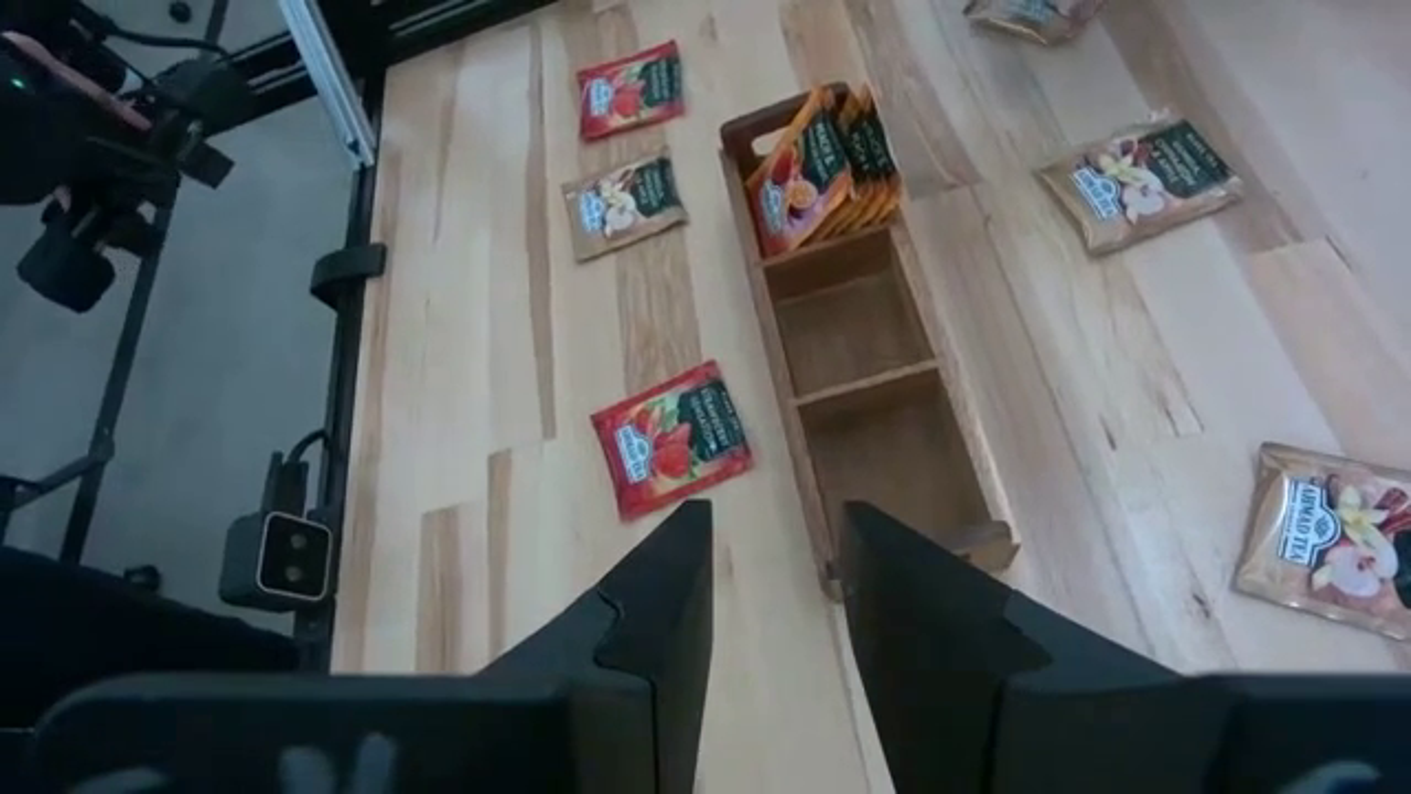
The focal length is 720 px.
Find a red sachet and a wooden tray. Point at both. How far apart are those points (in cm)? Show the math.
Red sachet: pixel (669, 431), depth ≈ 38.0 cm
Wooden tray: pixel (874, 433), depth ≈ 34.4 cm
Offset across the image ≈ 10.0 cm
Depth offset = 38.0 − 34.4 = 3.6 cm
Straight-line distance = √(offset across the image² + depth offset²) = √(10.0² + 3.6²) = 10.6 cm
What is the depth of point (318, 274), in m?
0.507
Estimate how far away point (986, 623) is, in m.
0.067
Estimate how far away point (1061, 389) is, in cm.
33.5
